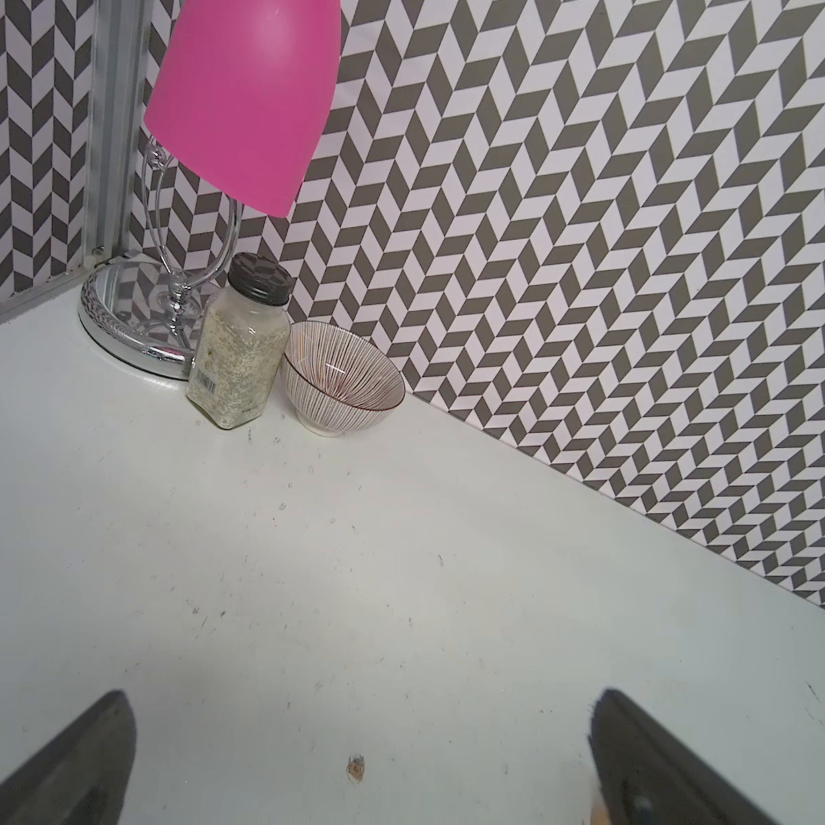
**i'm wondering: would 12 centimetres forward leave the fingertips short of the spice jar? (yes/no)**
Yes

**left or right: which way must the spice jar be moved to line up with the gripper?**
Right

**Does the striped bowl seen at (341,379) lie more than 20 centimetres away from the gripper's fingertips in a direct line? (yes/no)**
Yes

